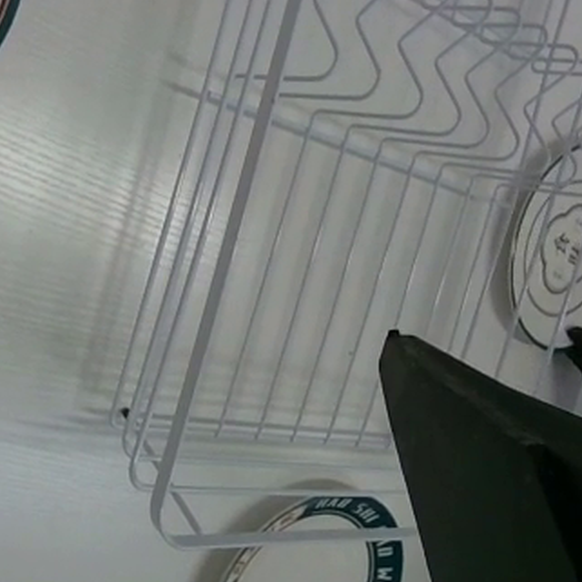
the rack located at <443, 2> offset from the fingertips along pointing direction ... 14.0 inches
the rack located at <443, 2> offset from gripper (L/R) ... right 6.9 inches
